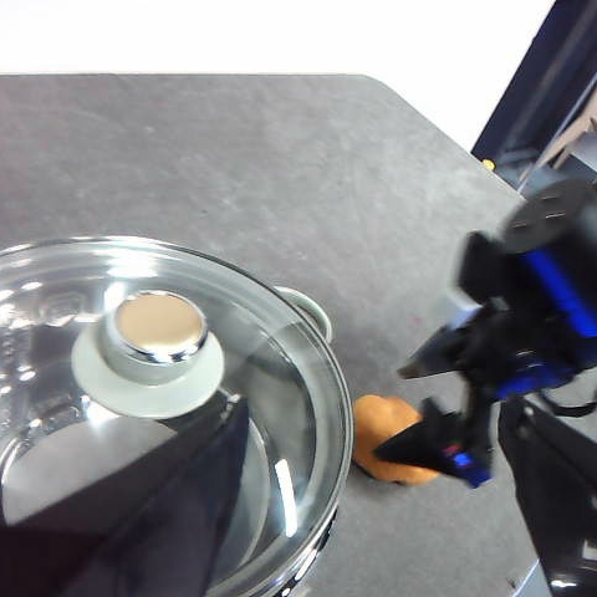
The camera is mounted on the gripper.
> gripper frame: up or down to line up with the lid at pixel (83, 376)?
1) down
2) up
1
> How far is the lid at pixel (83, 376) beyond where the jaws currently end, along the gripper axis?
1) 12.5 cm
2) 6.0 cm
1
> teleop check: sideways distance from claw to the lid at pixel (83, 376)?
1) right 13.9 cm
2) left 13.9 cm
2
